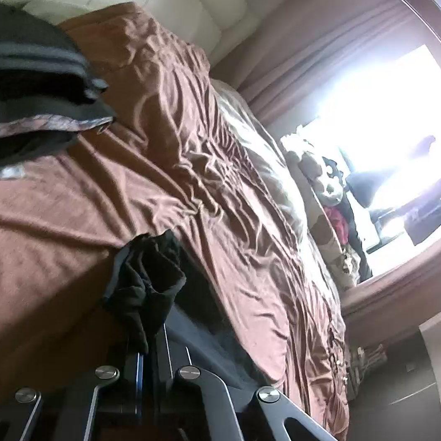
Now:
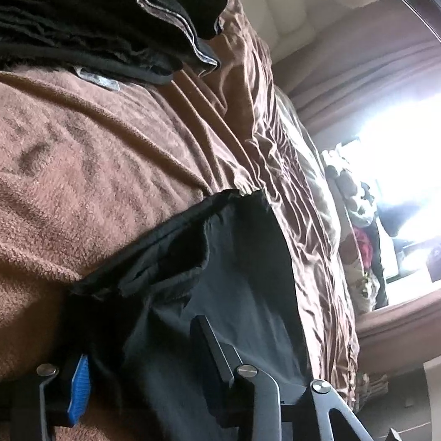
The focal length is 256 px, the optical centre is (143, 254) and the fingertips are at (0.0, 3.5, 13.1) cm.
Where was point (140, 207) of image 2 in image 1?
[42, 292]
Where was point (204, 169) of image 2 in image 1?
[112, 225]
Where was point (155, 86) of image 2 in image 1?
[64, 150]
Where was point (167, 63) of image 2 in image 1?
[61, 136]
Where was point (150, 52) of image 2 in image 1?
[38, 139]
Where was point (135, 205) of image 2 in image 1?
[38, 292]
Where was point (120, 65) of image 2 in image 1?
[17, 157]
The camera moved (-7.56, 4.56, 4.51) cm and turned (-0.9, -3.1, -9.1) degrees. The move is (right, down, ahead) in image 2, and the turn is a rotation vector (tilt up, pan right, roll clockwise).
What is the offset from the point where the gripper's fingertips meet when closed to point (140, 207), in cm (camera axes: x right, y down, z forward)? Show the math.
Same point in image 1: (42, 292)
Lens distortion: too large to triangulate
Depth by eye ~ 16.1 cm
Right of the camera = (x - centre x) * depth / focal length = (140 - 143) * 16.1 / 256 = -0.2 cm
Down from the camera = (y - centre y) * depth / focal length = (207 - 254) * 16.1 / 256 = -3.0 cm
From the fingertips = (right, down, depth) - fingertips = (-0.2, -3.0, 16.1) - (0.0, 3.5, 13.1) = (-0.2, -6.5, 3.0) cm
Between the fingers? no
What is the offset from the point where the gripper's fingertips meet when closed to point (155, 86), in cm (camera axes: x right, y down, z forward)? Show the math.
Same point in image 1: (64, 150)
Lens distortion: too large to triangulate
Depth by eye ~ 24.8 cm
Right of the camera ~ 1.3 cm
Down from the camera ~ -19.4 cm
From the fingertips = (right, down, depth) - fingertips = (1.3, -19.4, 24.8) - (0.0, 3.5, 13.1) = (1.3, -22.9, 11.7) cm
Between the fingers? no
